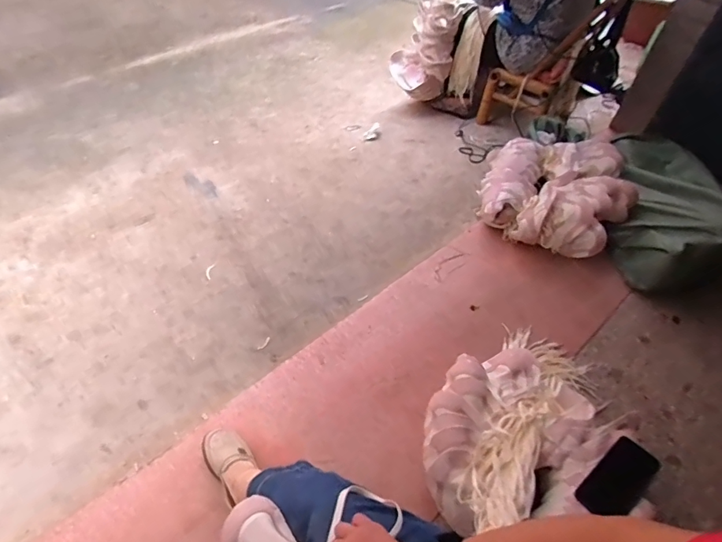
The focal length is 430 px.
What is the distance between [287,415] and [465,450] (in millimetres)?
423

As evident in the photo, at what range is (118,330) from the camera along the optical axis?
1217mm

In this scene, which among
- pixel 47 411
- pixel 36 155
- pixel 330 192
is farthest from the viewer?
pixel 36 155

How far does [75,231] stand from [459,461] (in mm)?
1467

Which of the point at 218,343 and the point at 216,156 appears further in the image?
the point at 216,156

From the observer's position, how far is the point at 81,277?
1.360m

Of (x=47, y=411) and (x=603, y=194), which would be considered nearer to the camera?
(x=47, y=411)

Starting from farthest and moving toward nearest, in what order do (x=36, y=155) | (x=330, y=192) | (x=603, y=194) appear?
(x=36, y=155)
(x=330, y=192)
(x=603, y=194)

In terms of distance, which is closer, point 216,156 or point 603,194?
point 603,194

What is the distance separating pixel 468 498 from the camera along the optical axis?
30.99 inches

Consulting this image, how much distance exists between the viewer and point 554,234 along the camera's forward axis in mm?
1369

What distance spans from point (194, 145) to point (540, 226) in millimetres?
1493

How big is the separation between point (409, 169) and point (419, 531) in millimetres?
1469

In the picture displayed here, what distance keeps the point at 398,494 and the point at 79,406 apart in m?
0.798

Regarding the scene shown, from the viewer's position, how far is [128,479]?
0.924 m

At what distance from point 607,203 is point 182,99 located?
6.519 feet

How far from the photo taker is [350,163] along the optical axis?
5.981ft

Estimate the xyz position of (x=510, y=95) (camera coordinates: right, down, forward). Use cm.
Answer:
(66.4, -78.0, 191.4)

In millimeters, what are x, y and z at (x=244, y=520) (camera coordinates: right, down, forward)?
(-143, 306, 527)

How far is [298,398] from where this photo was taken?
103.7cm

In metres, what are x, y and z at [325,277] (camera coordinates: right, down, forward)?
(-0.108, 0.018, 1.312)

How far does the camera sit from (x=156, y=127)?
1.997 meters

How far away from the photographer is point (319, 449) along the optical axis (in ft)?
3.224
